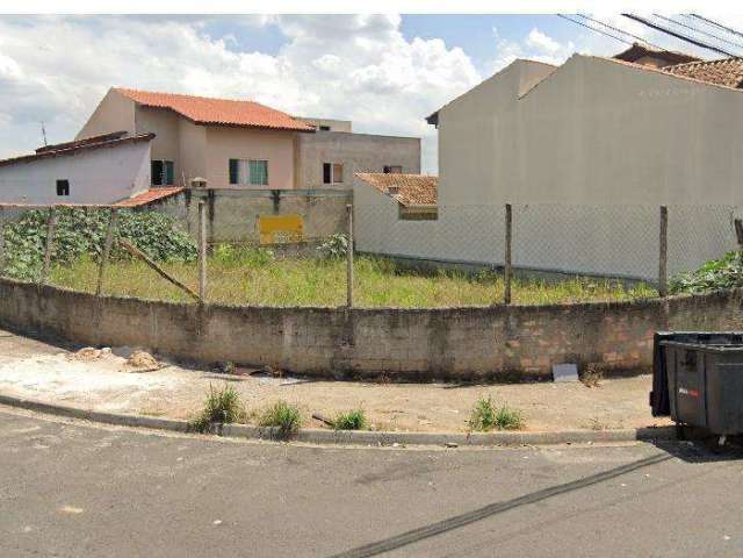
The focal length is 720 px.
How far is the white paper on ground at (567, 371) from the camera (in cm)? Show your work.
Edge pixels: (552, 373), (578, 373)
Real size: about 30.5 cm
Size in the image = 578 - 552 = 26 px
Depth = focal length * real size / size in the image = 720 * 30.5 / 26 = 844.6 cm
